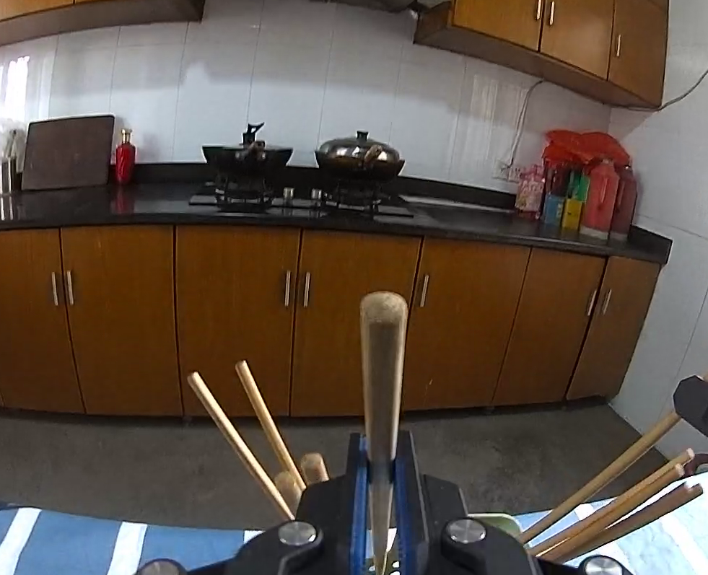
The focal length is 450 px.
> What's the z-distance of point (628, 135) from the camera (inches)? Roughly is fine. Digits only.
70
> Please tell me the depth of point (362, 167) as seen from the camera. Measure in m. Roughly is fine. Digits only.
1.41
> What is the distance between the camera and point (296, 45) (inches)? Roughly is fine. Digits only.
61
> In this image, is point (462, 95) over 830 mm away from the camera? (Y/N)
Y
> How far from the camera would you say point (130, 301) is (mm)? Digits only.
1206
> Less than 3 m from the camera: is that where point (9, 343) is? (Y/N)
Y
